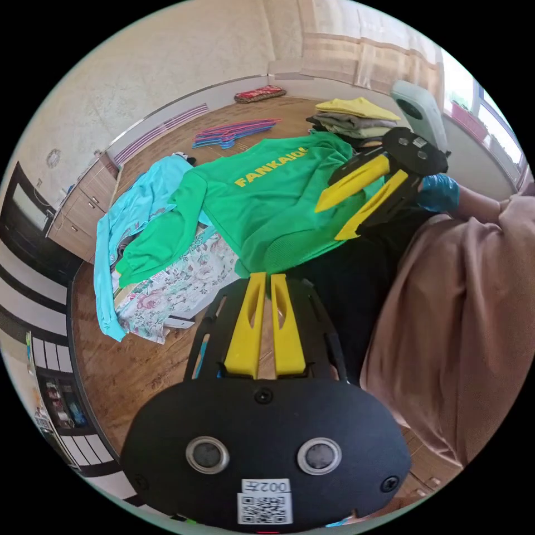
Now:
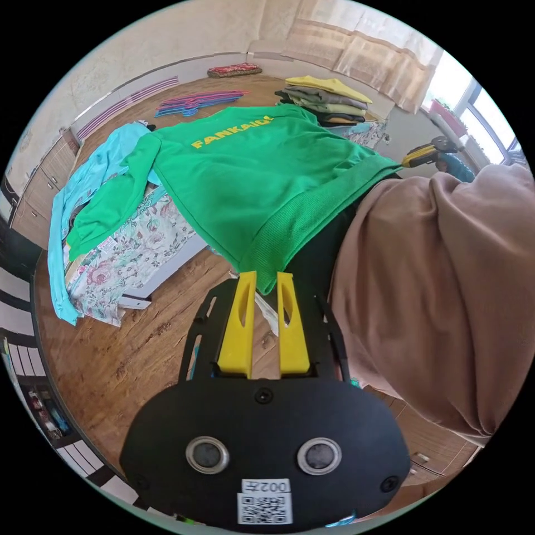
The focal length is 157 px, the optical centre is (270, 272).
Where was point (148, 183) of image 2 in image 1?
[199, 223]
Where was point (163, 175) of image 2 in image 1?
[212, 215]
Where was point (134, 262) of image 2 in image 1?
[183, 290]
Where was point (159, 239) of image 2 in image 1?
[208, 271]
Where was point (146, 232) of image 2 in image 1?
[196, 266]
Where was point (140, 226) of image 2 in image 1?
[191, 261]
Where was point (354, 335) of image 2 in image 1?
[390, 381]
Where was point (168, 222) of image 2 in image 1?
[217, 256]
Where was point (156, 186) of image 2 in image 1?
[207, 226]
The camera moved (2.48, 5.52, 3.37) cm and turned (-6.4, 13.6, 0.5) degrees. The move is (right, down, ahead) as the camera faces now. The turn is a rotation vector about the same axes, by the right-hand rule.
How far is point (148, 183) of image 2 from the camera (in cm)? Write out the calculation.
Same point in image 1: (199, 223)
Lens distortion: too large to triangulate
Depth by eye ≈ 31.1 cm
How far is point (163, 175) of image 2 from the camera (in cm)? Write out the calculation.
Same point in image 1: (212, 215)
Lens distortion: too large to triangulate
Depth by eye ≈ 29.9 cm
